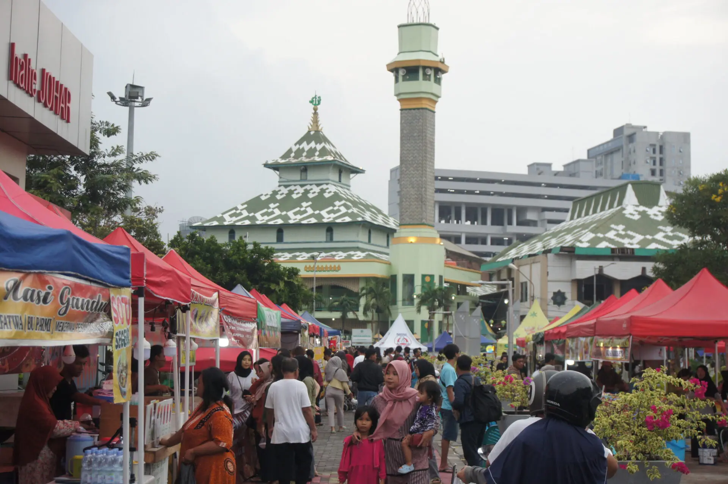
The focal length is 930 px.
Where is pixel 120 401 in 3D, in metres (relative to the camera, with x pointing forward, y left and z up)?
(6.98, 1.83, -1.20)

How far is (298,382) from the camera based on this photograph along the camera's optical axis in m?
9.55

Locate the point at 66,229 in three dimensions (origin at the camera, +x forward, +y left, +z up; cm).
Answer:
(586, 188, 8)

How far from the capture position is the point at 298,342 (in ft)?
83.5

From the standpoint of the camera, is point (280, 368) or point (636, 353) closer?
point (280, 368)

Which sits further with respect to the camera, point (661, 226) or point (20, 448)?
point (661, 226)

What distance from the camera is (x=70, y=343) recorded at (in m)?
5.95

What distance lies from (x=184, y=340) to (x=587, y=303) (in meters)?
69.8

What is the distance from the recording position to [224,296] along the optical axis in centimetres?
1290

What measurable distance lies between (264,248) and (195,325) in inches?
1548

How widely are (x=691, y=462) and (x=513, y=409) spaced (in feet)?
9.47

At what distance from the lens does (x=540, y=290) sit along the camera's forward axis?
259 feet

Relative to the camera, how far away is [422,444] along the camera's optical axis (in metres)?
8.72

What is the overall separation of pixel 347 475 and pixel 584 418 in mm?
4883

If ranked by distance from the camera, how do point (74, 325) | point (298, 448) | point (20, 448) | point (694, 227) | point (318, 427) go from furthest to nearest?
point (694, 227), point (318, 427), point (298, 448), point (20, 448), point (74, 325)

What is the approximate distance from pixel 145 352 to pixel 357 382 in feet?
12.9

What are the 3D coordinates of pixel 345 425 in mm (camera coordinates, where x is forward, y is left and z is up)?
(21234, 430, -4193)

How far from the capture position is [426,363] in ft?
37.0

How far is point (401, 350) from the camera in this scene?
102ft

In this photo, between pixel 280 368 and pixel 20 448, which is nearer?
pixel 20 448

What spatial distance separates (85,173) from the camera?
25.7 m

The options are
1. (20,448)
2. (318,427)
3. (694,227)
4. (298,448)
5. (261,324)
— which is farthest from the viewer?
(694,227)

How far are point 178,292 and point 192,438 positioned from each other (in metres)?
1.83
